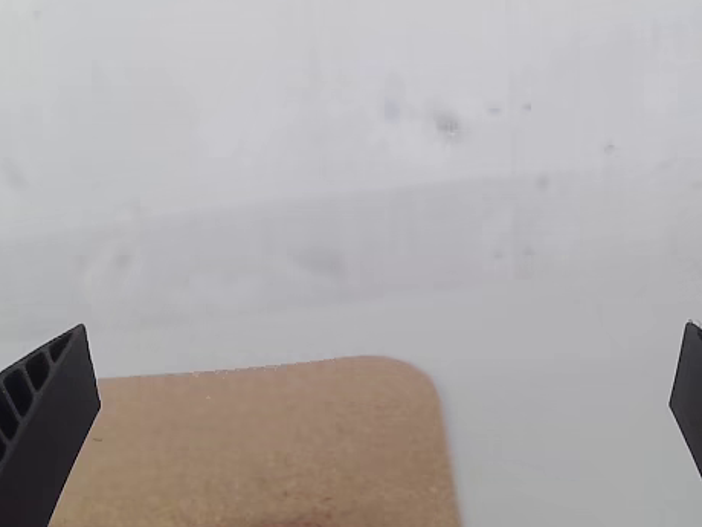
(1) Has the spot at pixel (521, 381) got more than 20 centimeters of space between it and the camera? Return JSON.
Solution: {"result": true}
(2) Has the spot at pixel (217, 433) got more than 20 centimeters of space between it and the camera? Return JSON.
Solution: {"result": true}
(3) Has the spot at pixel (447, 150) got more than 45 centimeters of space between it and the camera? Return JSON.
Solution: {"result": true}
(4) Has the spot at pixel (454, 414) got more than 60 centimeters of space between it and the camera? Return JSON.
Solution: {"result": false}
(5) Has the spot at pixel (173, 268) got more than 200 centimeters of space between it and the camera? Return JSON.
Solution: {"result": false}
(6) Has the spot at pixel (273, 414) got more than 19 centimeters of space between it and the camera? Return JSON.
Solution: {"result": true}
